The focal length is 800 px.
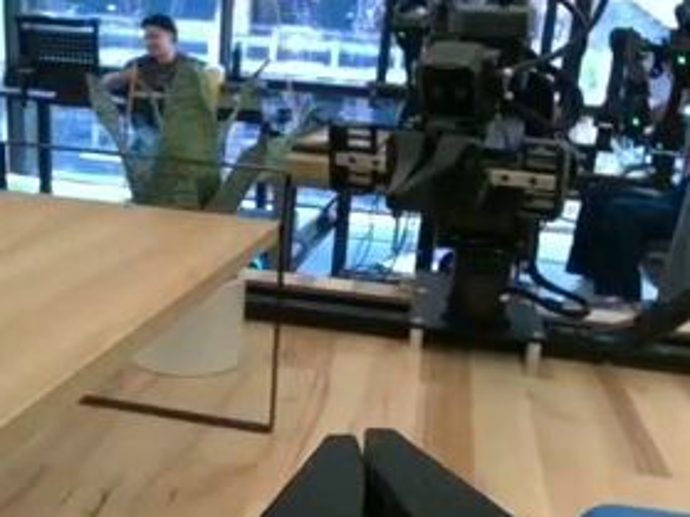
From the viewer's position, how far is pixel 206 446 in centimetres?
51.3

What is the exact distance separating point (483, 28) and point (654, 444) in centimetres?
34.1

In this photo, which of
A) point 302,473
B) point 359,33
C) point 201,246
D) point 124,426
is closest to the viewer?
point 302,473

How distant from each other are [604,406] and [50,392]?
51.4 centimetres

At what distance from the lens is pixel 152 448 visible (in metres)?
0.501

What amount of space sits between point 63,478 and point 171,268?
0.544 ft

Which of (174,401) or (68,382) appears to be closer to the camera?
(68,382)

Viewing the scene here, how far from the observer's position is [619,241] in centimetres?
299.0

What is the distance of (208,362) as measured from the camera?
621 mm

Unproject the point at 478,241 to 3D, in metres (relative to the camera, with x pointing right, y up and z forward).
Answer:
(0.119, 0.014, 0.744)

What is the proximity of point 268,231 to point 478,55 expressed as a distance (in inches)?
9.29

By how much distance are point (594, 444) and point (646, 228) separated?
8.326 ft

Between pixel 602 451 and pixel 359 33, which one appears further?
pixel 359 33

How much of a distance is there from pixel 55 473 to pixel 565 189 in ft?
1.327

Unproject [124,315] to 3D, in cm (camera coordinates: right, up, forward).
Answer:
(-8.8, -2.3, 31.1)

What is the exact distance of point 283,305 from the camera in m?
0.769

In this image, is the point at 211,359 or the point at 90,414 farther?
the point at 211,359

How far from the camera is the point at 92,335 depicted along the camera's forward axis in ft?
0.938

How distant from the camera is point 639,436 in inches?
23.52

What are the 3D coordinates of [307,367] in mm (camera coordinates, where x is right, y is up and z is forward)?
(-32, -92, 671)

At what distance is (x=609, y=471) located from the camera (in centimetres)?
53.9

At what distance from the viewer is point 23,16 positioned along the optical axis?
3.747 m

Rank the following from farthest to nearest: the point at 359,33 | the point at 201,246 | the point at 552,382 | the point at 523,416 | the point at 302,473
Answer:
the point at 359,33, the point at 552,382, the point at 523,416, the point at 201,246, the point at 302,473
